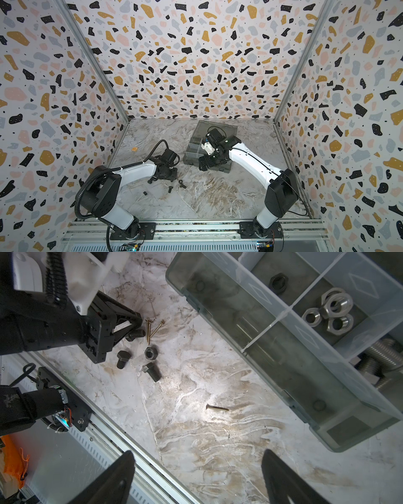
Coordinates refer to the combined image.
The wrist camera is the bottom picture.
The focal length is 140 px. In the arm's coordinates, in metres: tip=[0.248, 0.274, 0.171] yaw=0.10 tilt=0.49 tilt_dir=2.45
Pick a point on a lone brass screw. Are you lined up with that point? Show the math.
Lone brass screw: at (217, 408)
Spot straight below the gripper: (229, 397)
Offset right in the image ~ -0.020 m
Offset up in the image ~ -0.019 m
Image right, in the arm's axes = (cos(yaw), sin(yaw)) = (cos(0.10), sin(0.10)) = (0.995, 0.100)
Image up, in the arm's axes = (-sin(yaw), cos(yaw)) = (-0.100, 0.995)
Move = offset right * image right + offset up * image up = -0.020 * (0.995, 0.100) + (-0.019) * (-0.100, 0.995) = (-0.018, -0.021) m
Goal = tip + move = (0.248, 0.274) + (-0.018, -0.021) = (0.230, 0.253) m
Length of the move = sqrt((-0.018)**2 + (-0.021)**2) = 0.028 m
Lined up (within 0.02 m)? 0.028 >= 0.02, so no
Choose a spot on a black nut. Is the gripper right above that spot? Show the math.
Black nut: at (279, 282)
Spot straight below the gripper: (229, 397)
Offset right in the image ~ 0.064 m
Offset up in the image ~ 0.154 m
Image right, in the arm's axes = (cos(yaw), sin(yaw)) = (cos(0.10), sin(0.10)) = (0.995, 0.100)
Image up, in the arm's axes = (-sin(yaw), cos(yaw)) = (-0.100, 0.995)
Move = offset right * image right + offset up * image up = 0.064 * (0.995, 0.100) + 0.154 * (-0.100, 0.995) = (0.048, 0.160) m
Goal = tip + move = (0.248, 0.274) + (0.048, 0.160) = (0.296, 0.434) m
Length of the move = sqrt(0.048**2 + 0.160**2) = 0.167 m
Lined up (within 0.02 m)? 0.167 >= 0.02, so no
